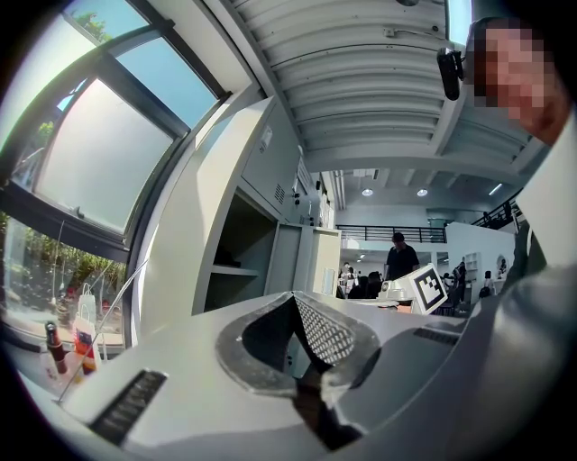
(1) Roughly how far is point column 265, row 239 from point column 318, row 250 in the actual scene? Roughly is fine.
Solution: 216 millimeters.
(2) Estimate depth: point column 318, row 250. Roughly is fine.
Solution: 512 millimeters.
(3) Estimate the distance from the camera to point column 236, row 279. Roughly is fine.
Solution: 538 millimeters.
